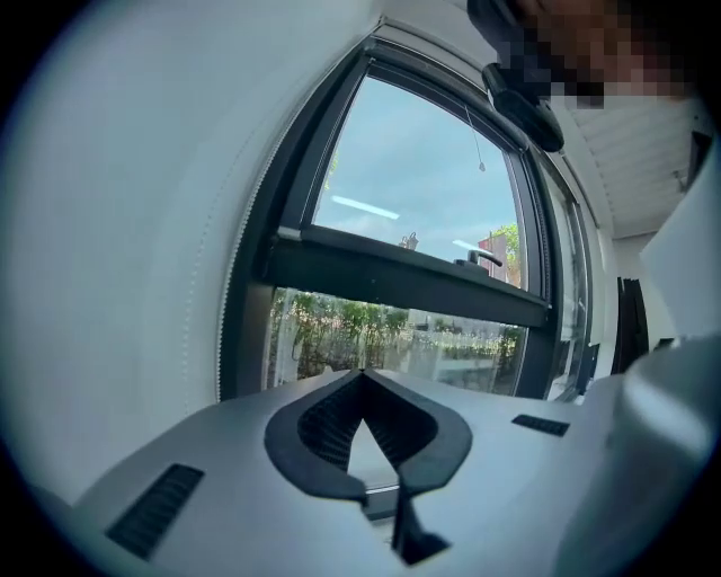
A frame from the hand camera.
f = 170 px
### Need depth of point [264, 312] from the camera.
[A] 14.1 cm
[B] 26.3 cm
[B] 26.3 cm

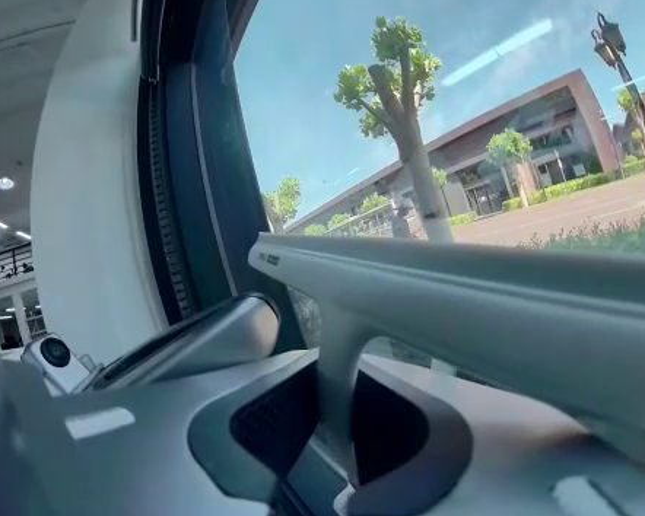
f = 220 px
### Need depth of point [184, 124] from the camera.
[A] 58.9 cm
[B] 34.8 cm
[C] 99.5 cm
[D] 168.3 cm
[B] 34.8 cm

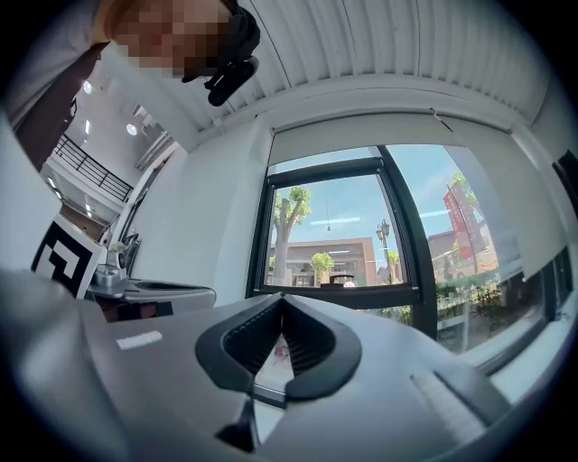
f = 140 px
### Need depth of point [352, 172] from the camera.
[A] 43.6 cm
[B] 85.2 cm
[B] 85.2 cm

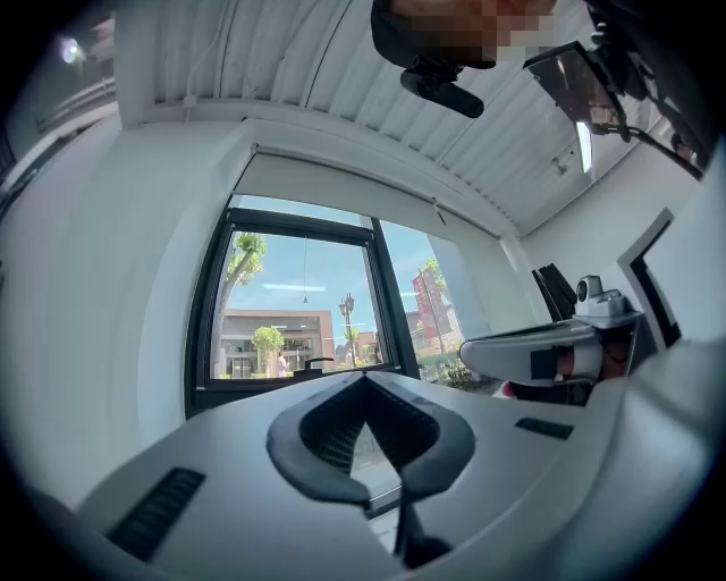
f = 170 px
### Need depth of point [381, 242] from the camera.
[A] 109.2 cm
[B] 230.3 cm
[A] 109.2 cm

